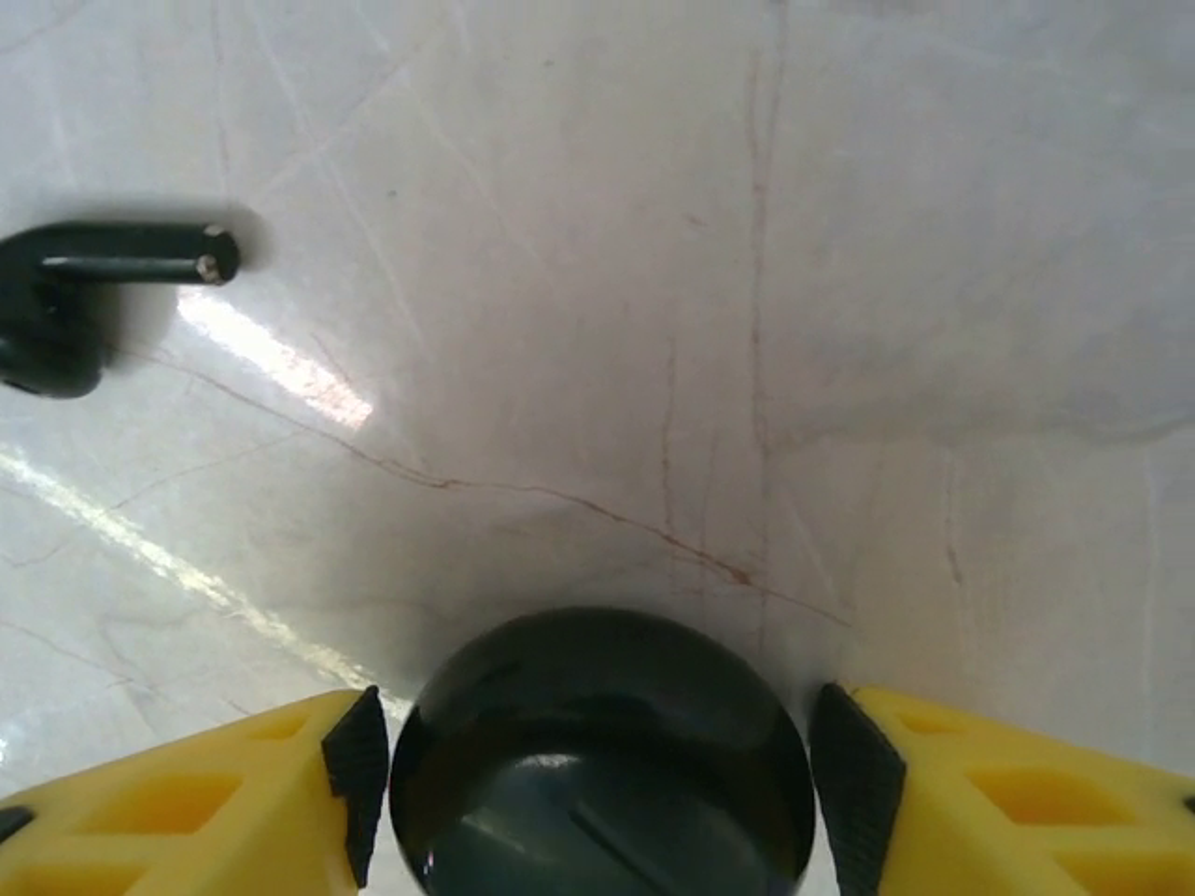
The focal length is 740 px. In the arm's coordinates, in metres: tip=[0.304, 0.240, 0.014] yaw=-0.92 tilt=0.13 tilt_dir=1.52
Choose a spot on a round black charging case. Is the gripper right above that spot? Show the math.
Round black charging case: at (602, 756)
Spot straight below the gripper: (600, 727)
Offset right in the picture ≈ 0.002 m
Offset up in the picture ≈ 0.011 m (measured parallel to the ground, though from here the point appears below the landing spot)
Picture right, in the arm's axes = (cos(yaw), sin(yaw)) = (cos(-0.92), sin(-0.92)) = (0.606, -0.796)
Picture up, in the arm's axes = (-sin(yaw), cos(yaw)) = (0.796, 0.606)
Move = offset right × picture right + offset up × picture up = 0.002 × (0.606, -0.796) + 0.011 × (0.796, 0.606) = (0.010, 0.005) m
Goal = tip + move = (0.304, 0.240) + (0.010, 0.005) = (0.314, 0.245) m
Distance to move = √(0.010² + 0.005²) = 0.011 m
Lined up (within 0.02 m)? 0.011 < 0.02, so yes
